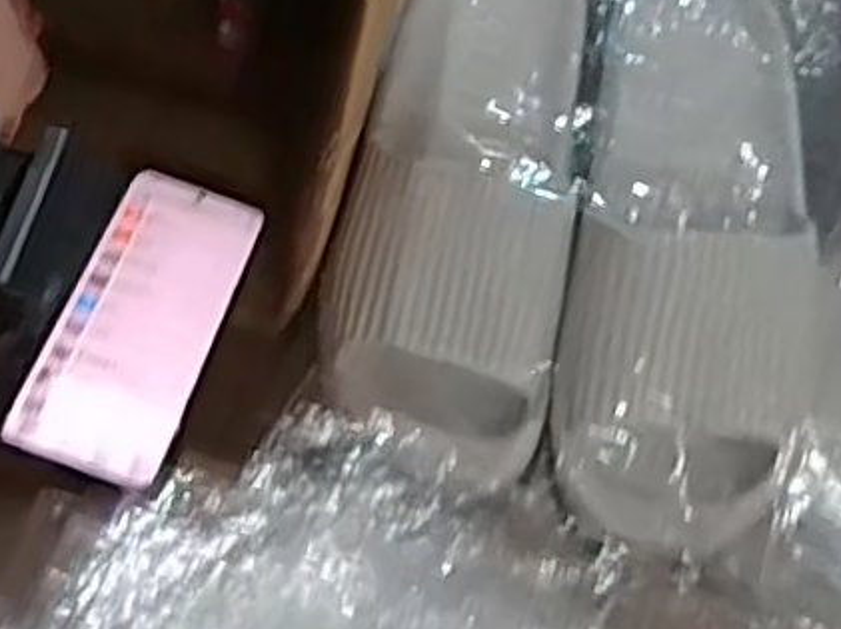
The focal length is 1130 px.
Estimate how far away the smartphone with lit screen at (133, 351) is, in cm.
54.3
